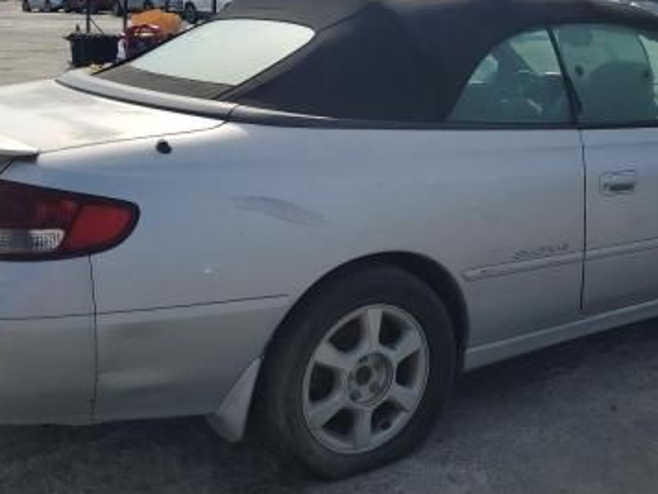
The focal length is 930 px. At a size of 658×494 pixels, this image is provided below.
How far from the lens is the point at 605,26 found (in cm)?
355

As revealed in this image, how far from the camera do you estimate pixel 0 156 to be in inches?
98.1

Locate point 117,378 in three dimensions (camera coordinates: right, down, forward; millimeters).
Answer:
(-559, 347, 2543)

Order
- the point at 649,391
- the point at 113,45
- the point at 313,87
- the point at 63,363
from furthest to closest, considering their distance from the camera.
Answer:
the point at 113,45 → the point at 649,391 → the point at 313,87 → the point at 63,363

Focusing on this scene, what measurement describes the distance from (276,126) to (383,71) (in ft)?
1.57

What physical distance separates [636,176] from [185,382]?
1.82 metres

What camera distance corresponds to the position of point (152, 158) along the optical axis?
2.55 m

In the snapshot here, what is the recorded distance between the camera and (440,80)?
307 cm

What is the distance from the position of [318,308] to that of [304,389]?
26cm

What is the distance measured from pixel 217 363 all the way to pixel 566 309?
4.53 feet

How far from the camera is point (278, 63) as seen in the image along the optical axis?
300cm

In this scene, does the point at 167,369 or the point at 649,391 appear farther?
the point at 649,391

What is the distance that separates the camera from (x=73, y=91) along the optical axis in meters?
3.42

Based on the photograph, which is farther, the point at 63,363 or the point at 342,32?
the point at 342,32

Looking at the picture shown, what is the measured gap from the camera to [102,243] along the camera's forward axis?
2.42 meters

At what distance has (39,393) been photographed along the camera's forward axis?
250cm

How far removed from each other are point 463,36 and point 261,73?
28.3 inches

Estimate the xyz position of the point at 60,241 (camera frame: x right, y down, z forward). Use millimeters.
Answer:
(-676, -15, 2416)

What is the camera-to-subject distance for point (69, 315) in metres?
2.42

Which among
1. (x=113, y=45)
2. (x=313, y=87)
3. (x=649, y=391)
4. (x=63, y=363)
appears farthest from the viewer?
(x=113, y=45)

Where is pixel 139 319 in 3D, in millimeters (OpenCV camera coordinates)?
(-492, 187, 2489)

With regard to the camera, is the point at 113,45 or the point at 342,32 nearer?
the point at 342,32

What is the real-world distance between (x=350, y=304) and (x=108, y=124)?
885 mm
